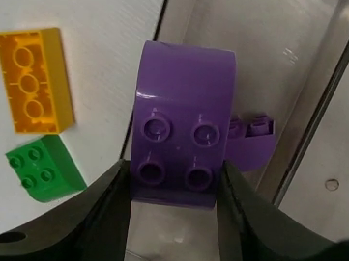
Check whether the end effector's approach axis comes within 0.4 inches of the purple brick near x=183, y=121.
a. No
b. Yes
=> a. No
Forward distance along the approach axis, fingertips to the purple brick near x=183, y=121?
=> 5 millimetres
